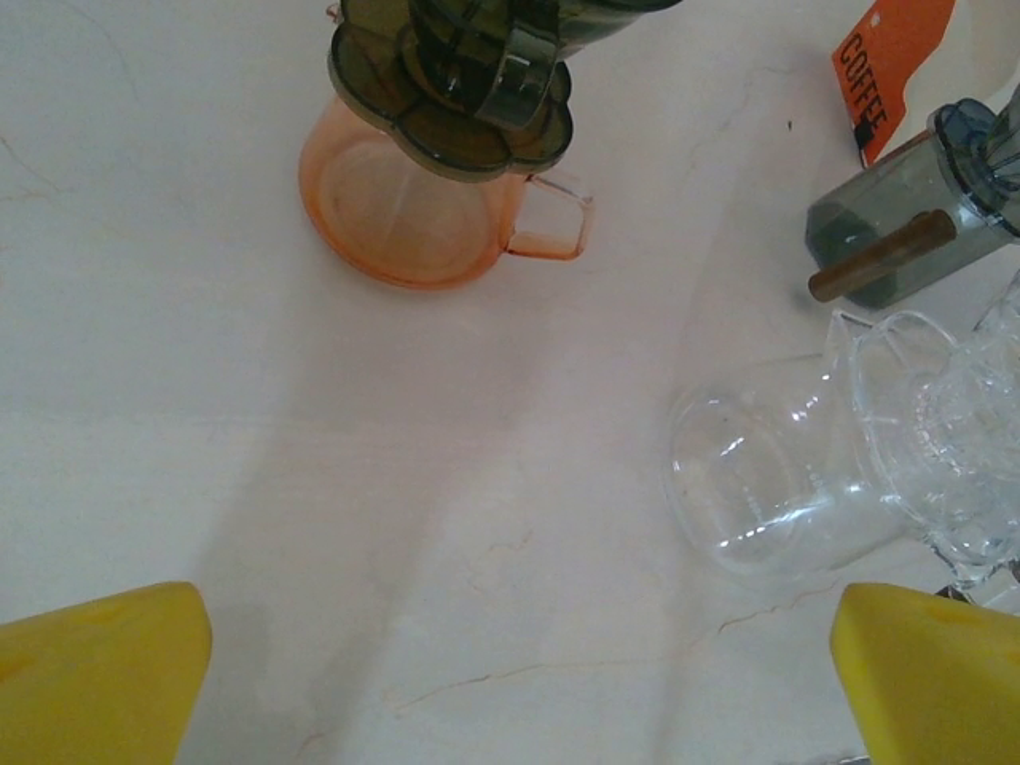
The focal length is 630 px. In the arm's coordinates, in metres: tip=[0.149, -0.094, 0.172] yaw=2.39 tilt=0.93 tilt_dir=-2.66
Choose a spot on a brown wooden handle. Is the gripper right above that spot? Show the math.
Brown wooden handle: pixel (933, 230)
Going straight down, the gripper lands at: (342, 640)
Gap right in the image ≈ 0.268 m
Gap up in the image ≈ 0.195 m
Image right, in the arm's axes = (cos(yaw), sin(yaw)) = (cos(2.39), sin(2.39)) = (-0.731, 0.683)
Image up, in the arm's axes = (-sin(yaw), cos(yaw)) = (-0.683, -0.731)
Move = gap right × image right + gap up × image up = 0.268 × (-0.731, 0.683) + 0.195 × (-0.683, -0.731) = (-0.329, 0.040) m
Goal = tip + move = (0.149, -0.094) + (-0.329, 0.040) = (-0.180, -0.054) m
Length of the move = √((-0.329)² + 0.040²) = 0.331 m
Lined up (within 0.02 m)? 0.331 ≥ 0.02, so no
